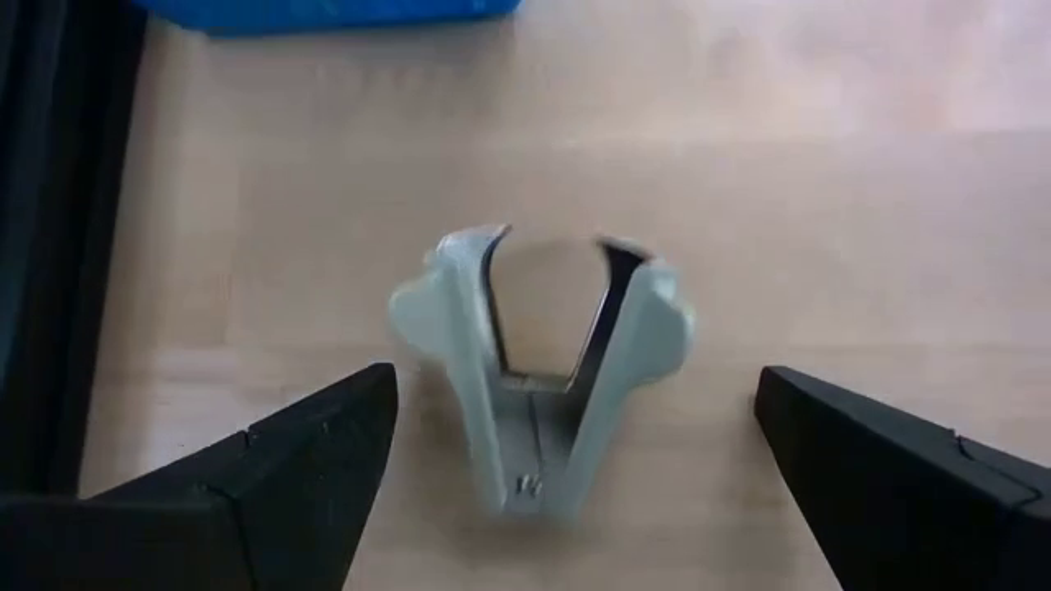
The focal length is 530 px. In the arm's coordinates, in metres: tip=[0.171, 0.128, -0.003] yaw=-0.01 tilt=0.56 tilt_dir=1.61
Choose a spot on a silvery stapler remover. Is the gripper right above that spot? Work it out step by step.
Silvery stapler remover: at (536, 430)
Going straight down, the gripper lands at: (578, 392)
Offset right in the picture ~ -0.009 m
Offset up in the picture ~ -0.007 m
Picture right, in the arm's axes = (cos(yaw), sin(yaw)) = (cos(-0.01), sin(-0.01)) = (1.000, -0.010)
Picture up, in the arm's axes = (-sin(yaw), cos(yaw)) = (0.010, 1.000)
Move = offset right * picture right + offset up * picture up = -0.009 * (1.000, -0.010) + (-0.007) * (0.010, 1.000) = (-0.009, -0.007) m
New position = tip + move = (0.171, 0.128) + (-0.009, -0.007) = (0.162, 0.121) m
Length of the move = sqrt((-0.009)**2 + (-0.007)**2) = 0.011 m
Lined up (within 0.02 m)? 0.011 < 0.02, so yes
